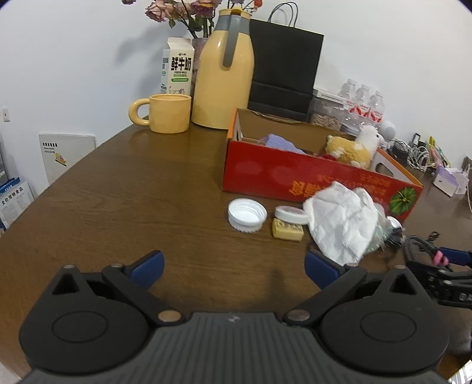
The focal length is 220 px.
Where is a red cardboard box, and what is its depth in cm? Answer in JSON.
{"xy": [256, 169], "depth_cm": 26.6}
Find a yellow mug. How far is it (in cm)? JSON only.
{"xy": [169, 110], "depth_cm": 42.4}
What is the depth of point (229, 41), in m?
0.378
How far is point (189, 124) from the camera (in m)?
0.533
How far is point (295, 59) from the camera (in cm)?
53.5
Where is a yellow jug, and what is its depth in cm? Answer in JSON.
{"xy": [227, 59], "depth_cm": 41.1}
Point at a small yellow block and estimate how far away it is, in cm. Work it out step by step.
Pixel: (284, 231)
Edge pixels: (272, 226), (303, 235)
Size in the image = sqrt((303 - 272)^2 + (235 - 226)^2) = 32 px
True size: about 3.5 cm
Depth = focal length * true size / size in the image = 220 * 3.5 / 32 = 24.1 cm
